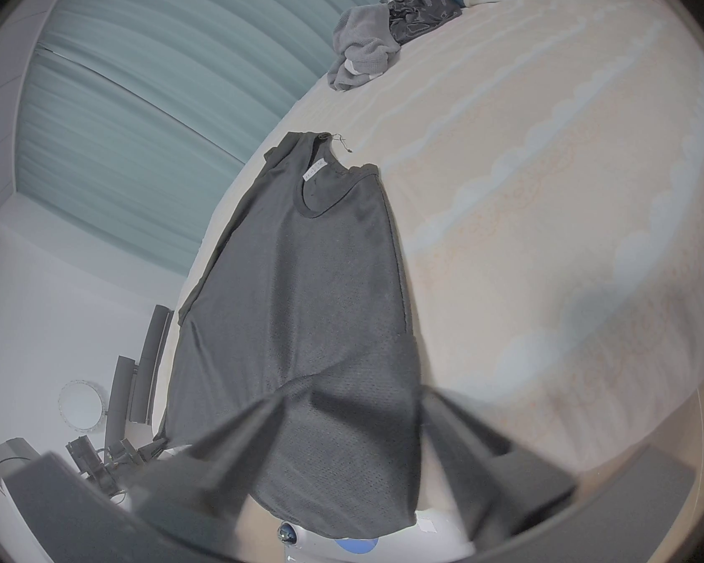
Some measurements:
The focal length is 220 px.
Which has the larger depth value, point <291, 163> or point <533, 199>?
point <291, 163>

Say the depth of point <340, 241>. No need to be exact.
approx. 158 mm

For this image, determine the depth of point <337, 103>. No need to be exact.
approx. 343 mm

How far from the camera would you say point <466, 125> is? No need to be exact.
approx. 122 mm

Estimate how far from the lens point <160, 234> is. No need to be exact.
approx. 1659 mm

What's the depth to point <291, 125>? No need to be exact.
approx. 587 mm

